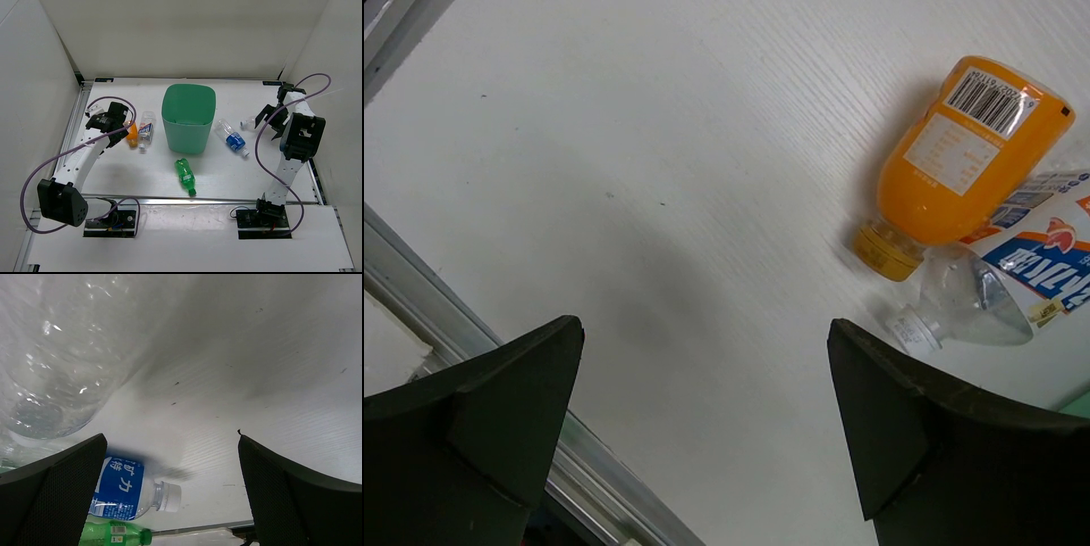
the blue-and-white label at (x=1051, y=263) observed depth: 22.5 cm
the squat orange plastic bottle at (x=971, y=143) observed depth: 21.3 cm
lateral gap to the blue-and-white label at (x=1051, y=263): right by 17.4 cm
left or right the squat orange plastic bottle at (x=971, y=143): right
